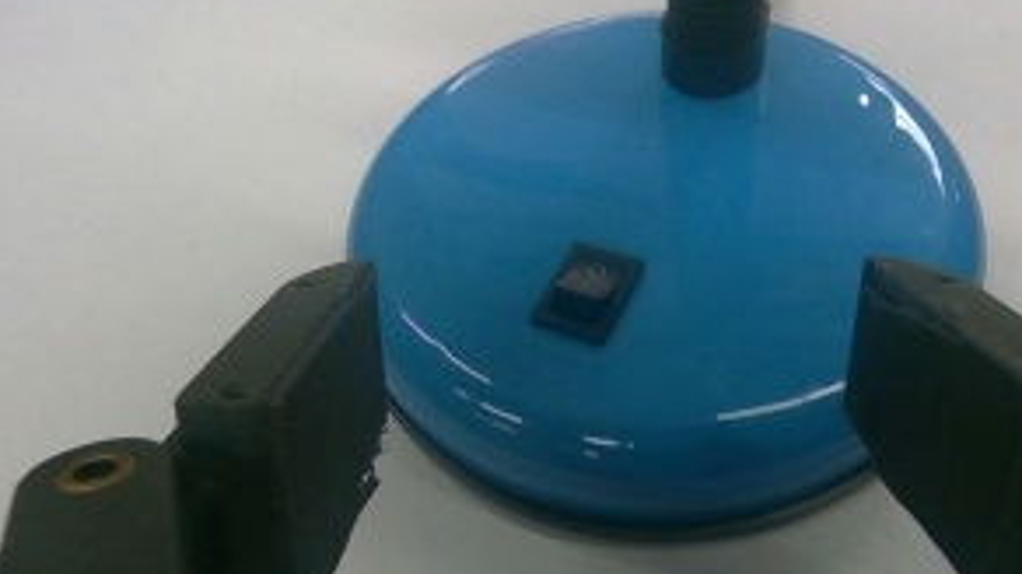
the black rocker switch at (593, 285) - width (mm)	15
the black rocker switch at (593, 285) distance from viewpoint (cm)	14.6
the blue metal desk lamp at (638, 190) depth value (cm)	16.4
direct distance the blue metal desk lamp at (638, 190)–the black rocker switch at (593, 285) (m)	0.030
